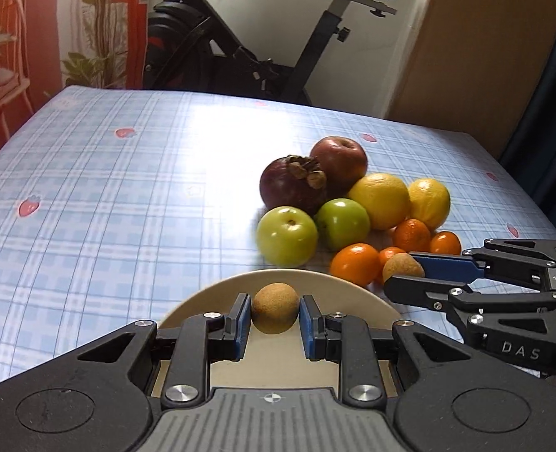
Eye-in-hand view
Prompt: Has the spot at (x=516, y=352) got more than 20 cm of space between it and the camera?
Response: no

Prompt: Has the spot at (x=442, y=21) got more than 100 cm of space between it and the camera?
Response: no

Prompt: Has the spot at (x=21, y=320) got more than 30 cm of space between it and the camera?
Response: no

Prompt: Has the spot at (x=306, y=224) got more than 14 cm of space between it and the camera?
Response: yes

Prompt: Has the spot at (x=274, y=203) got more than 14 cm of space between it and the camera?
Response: yes

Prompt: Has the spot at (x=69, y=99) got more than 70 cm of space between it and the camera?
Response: no

